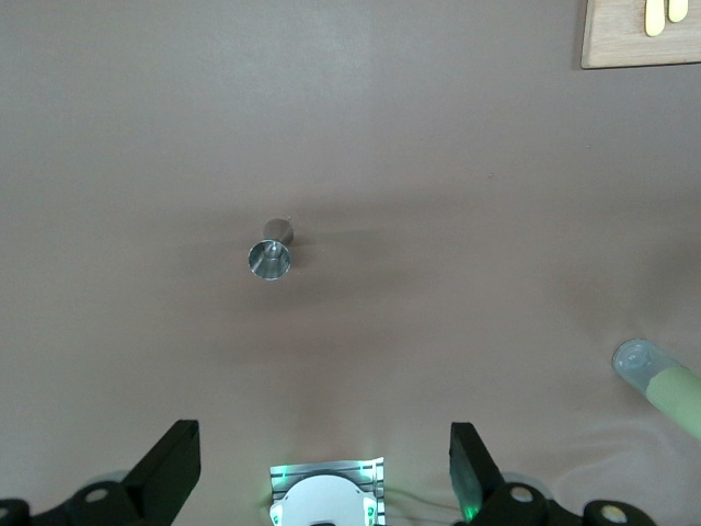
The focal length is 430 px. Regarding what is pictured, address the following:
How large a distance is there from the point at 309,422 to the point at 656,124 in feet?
2.209

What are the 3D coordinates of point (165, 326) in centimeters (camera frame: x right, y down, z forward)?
(-27.6, 8.5, 62.0)

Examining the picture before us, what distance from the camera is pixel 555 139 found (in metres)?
0.568

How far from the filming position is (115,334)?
619mm

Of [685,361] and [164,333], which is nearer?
[164,333]

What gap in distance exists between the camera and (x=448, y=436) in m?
0.733

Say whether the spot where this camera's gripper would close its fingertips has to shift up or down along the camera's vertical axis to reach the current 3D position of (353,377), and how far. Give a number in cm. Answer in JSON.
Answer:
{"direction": "down", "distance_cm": 11.3}

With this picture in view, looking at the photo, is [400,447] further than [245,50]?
Yes

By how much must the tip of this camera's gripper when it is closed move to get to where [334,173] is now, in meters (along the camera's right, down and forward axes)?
(-0.015, -0.187, 0.399)

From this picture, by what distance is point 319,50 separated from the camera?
0.510m

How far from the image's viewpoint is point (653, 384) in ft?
2.050

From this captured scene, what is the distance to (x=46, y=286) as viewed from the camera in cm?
58.5

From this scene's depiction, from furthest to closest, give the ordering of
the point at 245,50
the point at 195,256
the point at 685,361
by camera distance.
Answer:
the point at 685,361 → the point at 195,256 → the point at 245,50

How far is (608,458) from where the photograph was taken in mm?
777

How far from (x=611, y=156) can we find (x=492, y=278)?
0.233 m

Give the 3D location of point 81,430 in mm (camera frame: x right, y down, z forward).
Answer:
(-435, 259, 671)

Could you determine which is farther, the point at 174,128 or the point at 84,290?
the point at 84,290

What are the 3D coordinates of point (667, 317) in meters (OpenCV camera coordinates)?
(0.506, 0.080, 0.679)

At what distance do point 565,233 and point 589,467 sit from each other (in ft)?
1.541

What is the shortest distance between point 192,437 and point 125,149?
0.497 metres

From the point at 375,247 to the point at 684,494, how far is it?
80.4cm

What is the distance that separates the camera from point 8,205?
1.785ft

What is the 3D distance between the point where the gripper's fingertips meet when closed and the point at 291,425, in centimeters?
57.9

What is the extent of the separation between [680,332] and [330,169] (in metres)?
0.629

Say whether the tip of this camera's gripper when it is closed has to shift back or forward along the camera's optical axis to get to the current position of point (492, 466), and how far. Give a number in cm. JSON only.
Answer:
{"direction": "back", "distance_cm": 4.6}

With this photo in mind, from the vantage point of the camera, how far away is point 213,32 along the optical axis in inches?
19.46

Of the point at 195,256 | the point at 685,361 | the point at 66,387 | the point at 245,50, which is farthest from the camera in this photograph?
the point at 685,361
